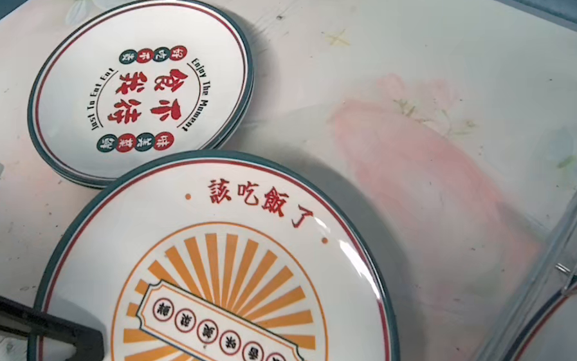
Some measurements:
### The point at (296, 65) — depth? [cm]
39.9 cm

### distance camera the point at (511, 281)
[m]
0.305 m

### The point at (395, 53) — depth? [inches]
15.8 in

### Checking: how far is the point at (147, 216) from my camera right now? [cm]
27.0 cm

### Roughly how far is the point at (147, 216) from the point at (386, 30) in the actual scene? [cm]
27.4 cm

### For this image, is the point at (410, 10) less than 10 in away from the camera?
no

